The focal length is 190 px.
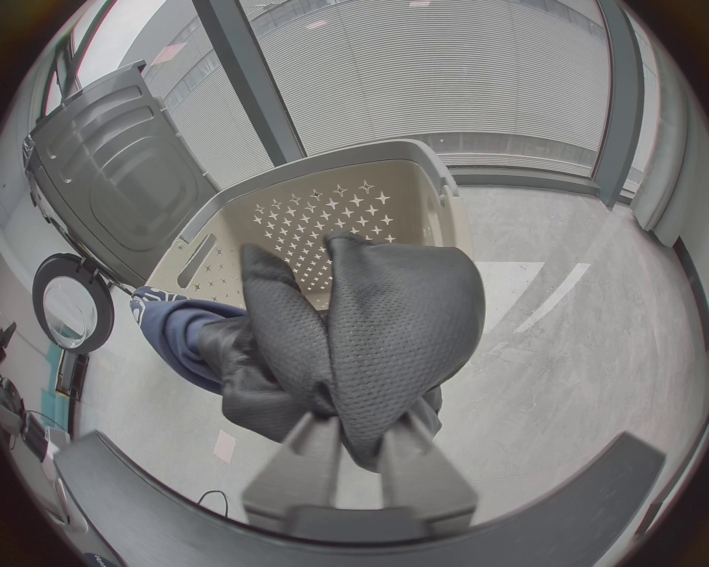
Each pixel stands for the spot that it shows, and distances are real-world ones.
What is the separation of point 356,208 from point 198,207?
51.2cm

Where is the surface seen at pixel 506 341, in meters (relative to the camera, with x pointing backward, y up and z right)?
(-0.343, -0.129, 0.329)

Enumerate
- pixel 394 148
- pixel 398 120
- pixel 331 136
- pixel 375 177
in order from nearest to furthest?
1. pixel 394 148
2. pixel 375 177
3. pixel 398 120
4. pixel 331 136

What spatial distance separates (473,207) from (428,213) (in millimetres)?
566

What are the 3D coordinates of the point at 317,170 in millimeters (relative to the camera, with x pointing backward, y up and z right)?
(-245, 159, -54)

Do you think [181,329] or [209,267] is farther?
[209,267]

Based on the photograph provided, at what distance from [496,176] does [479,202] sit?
0.599 ft

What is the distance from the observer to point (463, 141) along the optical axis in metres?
0.605

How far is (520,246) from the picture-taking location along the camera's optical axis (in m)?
0.461

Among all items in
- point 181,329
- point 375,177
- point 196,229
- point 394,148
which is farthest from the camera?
point 196,229

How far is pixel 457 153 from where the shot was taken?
65.4cm

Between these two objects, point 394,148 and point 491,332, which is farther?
point 491,332

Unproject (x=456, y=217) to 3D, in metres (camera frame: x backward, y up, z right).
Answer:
(-0.102, 0.039, 0.060)

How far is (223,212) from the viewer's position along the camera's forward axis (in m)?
0.303

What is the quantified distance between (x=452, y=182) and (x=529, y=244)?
0.570 metres

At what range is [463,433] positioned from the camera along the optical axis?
27.1 cm

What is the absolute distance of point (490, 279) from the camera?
1.430 ft

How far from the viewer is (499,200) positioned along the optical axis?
23.13 inches

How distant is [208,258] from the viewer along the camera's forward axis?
11.55 inches

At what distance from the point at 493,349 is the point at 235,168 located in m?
1.238

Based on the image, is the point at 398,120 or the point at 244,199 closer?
the point at 244,199

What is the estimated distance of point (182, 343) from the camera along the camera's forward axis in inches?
5.37

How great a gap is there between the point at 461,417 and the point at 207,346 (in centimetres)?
41.6
